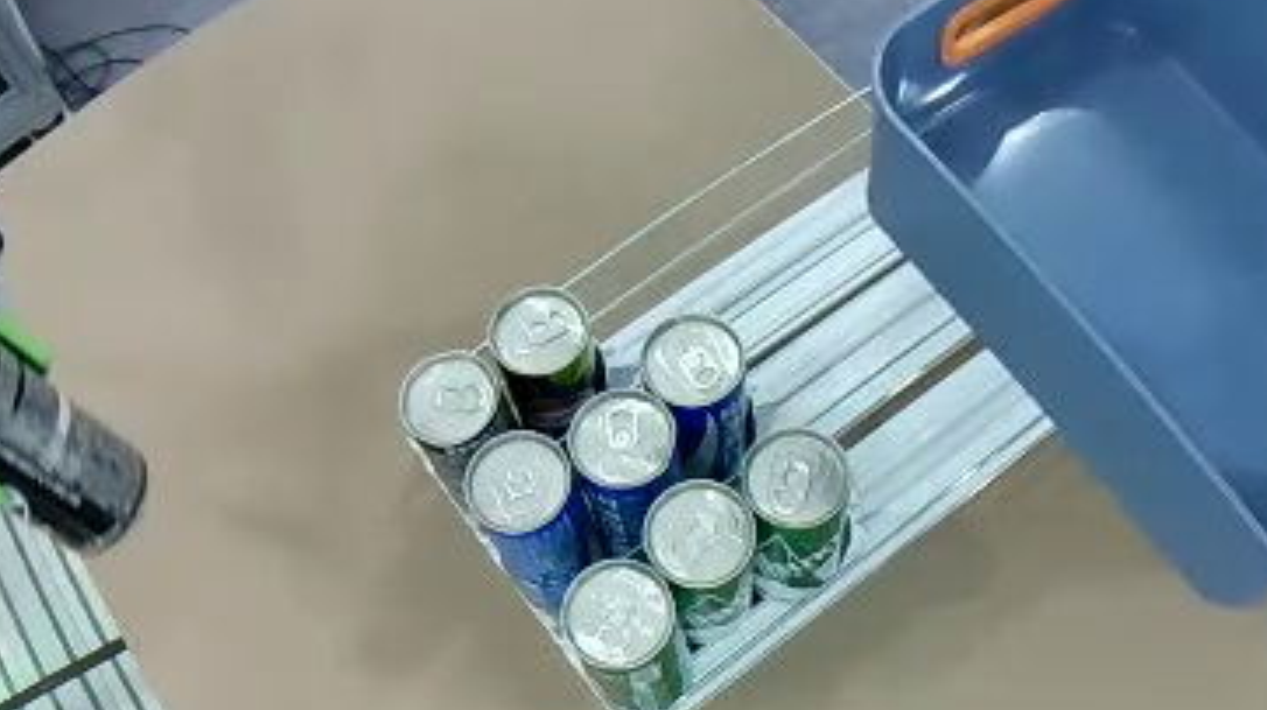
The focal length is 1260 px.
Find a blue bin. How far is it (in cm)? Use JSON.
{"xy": [1170, 197], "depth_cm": 62.0}
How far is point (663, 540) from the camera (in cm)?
57.6
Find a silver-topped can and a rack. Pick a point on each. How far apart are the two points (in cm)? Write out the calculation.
Silver-topped can: pixel (701, 522), depth: about 57.8 cm
Rack: pixel (859, 355), depth: about 75.7 cm
Gap in the image plane: about 13.1 cm
Depth gap = 75.7 - 57.8 = 17.9 cm
Total distance = sqrt(gap in the image plane^2 + depth gap^2) = sqrt(13.1^2 + 17.9^2) = 22.2 cm
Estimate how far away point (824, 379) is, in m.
0.751
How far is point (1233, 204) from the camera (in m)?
0.617
